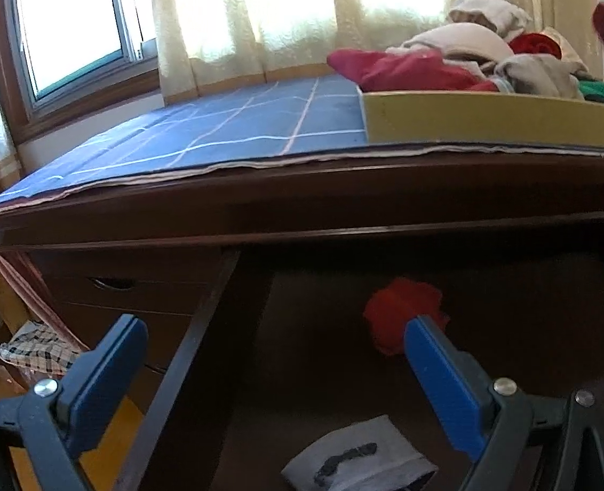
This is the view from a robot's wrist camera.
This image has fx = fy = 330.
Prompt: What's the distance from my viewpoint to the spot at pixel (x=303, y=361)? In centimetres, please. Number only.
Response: 24.4

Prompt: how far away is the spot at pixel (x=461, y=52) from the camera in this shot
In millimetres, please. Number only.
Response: 191

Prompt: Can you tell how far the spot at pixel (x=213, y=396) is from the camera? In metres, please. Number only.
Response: 0.179

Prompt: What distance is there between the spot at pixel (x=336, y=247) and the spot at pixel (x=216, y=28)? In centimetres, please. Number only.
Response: 59.0

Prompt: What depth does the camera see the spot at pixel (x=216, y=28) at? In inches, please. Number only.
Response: 23.7

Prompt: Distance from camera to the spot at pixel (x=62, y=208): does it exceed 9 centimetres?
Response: yes

